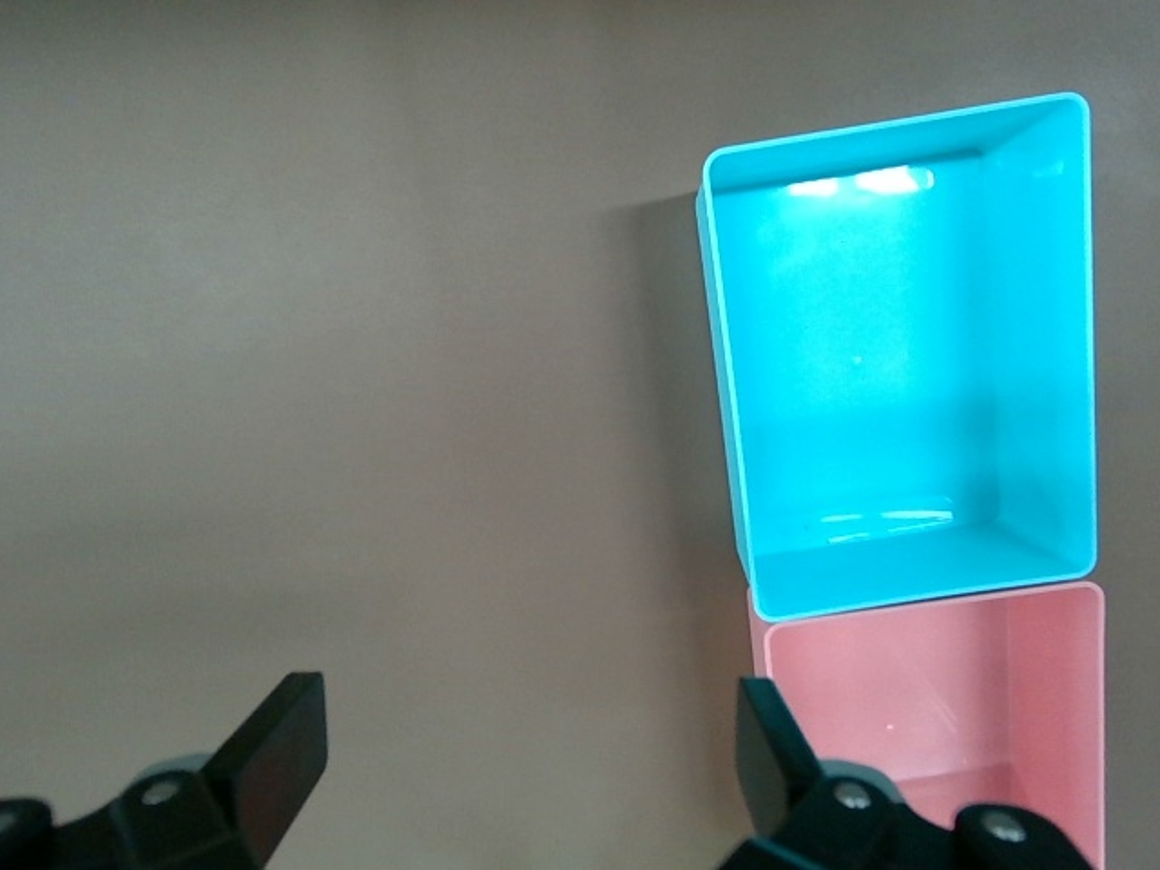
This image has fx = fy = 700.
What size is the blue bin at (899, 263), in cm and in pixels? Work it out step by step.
Actual span ~ 31.2 cm
Edges: (888, 122), (944, 595)
Span in pixels = sqrt((944 - 888)**2 + (595 - 122)**2) = 476 px
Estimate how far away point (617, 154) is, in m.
0.52
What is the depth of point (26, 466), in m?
0.56
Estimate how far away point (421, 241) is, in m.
0.53
